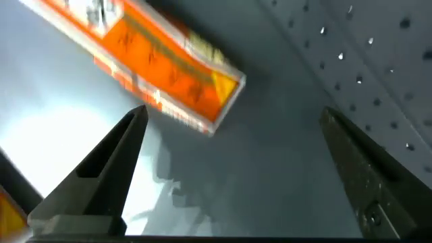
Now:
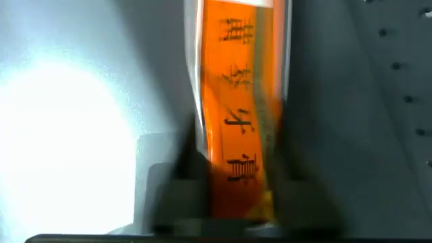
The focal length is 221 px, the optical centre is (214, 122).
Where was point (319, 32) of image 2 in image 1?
[245, 41]
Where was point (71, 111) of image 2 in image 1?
[89, 139]
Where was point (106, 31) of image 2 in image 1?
[99, 80]
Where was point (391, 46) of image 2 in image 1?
[295, 38]
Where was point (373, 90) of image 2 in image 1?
[295, 71]
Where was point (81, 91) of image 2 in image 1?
[92, 124]
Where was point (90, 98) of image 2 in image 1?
[99, 127]
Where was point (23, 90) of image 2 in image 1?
[53, 134]
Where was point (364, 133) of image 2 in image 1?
[297, 102]
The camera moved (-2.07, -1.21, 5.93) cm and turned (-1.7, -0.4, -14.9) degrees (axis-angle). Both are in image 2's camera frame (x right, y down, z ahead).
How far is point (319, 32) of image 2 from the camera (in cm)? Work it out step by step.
In image 1: (245, 41)
Lens distortion: small
Without the rotation = (245, 41) rotated by (1.7, 0.4, 14.9) degrees = (268, 45)
Parallax in x = 268 - 319 = -51 px
Pixels from centre = 268 - 214 = 54 px
Depth = (focal length * move right - pixels from centre * move ahead) / parallax = (221 * (-2.07) - 54 * 5.93) / (-51) = (-457.47 - 320.22) / (-51) = -777.69 / (-51) = 15.2 cm
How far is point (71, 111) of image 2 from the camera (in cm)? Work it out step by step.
In image 1: (89, 139)
Lens distortion: small
Without the rotation = (89, 139) rotated by (1.7, 0.4, 14.9) degrees = (92, 100)
Parallax in x = 92 - 71 = 21 px
Pixels from centre = 92 - 214 = -122 px
Depth = (focal length * move right - pixels from centre * move ahead) / parallax = (221 * (-2.07) - (-122) * 5.93) / 21 = (-457.47 - (-723.46)) / 21 = 265.99 / 21 = 12.7 cm
